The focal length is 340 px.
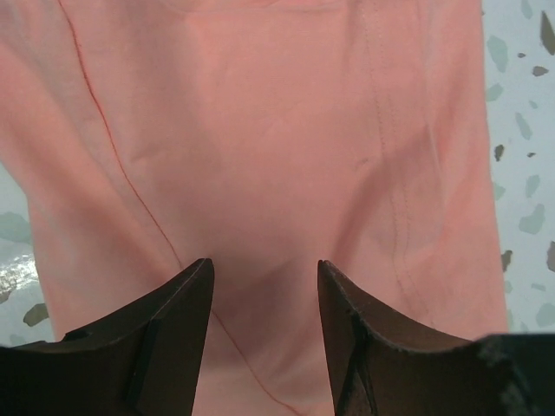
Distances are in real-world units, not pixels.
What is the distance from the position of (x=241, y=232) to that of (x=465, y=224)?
0.132 metres

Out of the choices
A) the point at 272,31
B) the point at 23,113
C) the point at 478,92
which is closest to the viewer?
the point at 23,113

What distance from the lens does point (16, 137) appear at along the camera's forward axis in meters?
0.144

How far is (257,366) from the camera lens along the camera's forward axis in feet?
0.556

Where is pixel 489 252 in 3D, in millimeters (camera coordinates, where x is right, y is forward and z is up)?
(125, 202, -25)

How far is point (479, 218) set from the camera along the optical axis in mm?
200

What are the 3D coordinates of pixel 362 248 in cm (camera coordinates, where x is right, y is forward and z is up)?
(4.4, 18.4, -2.0)

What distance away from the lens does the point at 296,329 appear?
0.563 ft

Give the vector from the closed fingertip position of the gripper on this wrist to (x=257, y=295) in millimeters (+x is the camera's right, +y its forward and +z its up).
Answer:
(-5, 19, -17)

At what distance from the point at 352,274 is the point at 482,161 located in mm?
105

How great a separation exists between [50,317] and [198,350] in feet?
0.287

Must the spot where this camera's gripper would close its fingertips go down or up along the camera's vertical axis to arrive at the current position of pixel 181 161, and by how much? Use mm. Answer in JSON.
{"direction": "up", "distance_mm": 48}

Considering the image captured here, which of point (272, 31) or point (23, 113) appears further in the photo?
point (272, 31)

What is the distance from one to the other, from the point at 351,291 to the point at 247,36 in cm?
13.8

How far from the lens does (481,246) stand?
0.201m

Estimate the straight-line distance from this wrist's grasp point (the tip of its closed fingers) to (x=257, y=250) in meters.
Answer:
0.019

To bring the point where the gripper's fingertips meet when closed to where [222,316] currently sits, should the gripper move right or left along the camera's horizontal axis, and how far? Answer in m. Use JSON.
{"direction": "left", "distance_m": 0.021}

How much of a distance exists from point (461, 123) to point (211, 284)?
0.549 ft

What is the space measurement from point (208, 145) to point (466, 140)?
149 mm

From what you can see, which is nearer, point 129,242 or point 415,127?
point 129,242

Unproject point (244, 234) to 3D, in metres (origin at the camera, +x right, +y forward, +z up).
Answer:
(-0.019, 0.164, -0.011)

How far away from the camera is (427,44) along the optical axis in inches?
7.49

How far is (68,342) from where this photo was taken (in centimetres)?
6.4

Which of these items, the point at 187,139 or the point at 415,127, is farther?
the point at 415,127

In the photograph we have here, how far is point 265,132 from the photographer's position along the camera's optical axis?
0.568 ft

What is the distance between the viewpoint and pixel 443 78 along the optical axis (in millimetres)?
192

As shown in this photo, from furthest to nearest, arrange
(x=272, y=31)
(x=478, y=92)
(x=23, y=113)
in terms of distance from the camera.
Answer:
(x=478, y=92) > (x=272, y=31) > (x=23, y=113)
